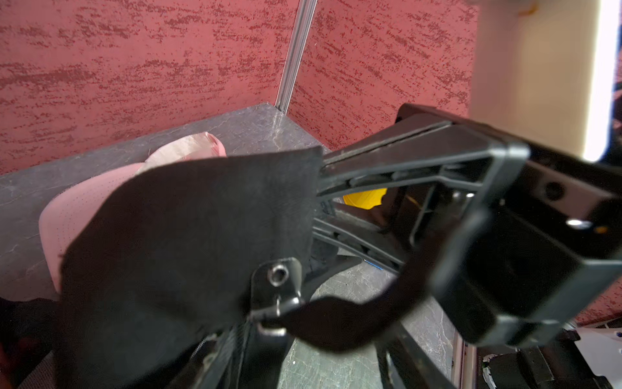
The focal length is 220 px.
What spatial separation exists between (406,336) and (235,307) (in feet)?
0.18

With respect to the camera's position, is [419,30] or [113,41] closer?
[113,41]

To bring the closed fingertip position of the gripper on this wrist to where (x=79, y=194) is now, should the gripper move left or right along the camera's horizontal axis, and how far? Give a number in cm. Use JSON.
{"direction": "left", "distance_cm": 31.2}

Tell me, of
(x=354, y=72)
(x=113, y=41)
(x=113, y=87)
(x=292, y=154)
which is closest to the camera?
(x=292, y=154)

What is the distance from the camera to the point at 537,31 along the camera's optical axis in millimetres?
71

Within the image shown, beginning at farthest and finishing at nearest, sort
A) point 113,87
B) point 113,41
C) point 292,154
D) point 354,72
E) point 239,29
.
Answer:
point 354,72
point 239,29
point 113,87
point 113,41
point 292,154

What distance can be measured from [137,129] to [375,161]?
1.746 feet

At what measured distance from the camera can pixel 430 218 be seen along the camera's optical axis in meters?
0.09

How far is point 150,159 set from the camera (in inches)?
13.99

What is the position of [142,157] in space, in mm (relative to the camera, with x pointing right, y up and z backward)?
(-321, 65, -420)

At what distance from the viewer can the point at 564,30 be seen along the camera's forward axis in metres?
0.07

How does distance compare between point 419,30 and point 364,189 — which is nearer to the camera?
point 364,189

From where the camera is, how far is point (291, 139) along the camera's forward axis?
63.9cm

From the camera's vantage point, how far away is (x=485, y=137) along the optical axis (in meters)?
0.08

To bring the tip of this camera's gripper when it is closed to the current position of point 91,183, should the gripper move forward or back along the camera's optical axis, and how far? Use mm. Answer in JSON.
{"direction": "forward", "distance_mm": 210}

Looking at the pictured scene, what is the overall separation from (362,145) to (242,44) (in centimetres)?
55.4

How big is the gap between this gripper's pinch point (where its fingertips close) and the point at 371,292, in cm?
35.5

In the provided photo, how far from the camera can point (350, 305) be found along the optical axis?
72 mm

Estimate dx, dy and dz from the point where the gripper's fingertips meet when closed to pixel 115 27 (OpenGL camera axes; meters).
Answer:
(-0.288, 0.282, -0.229)

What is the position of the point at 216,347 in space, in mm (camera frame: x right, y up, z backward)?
(-30, -47, -70)

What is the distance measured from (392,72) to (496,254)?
580 mm

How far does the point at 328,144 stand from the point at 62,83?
608mm

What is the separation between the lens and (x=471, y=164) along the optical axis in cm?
7.8

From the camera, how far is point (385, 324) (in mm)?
63

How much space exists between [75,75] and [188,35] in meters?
0.19

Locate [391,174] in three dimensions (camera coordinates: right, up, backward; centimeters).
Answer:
(3.1, 0.7, -8.2)

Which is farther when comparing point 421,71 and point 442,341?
point 421,71
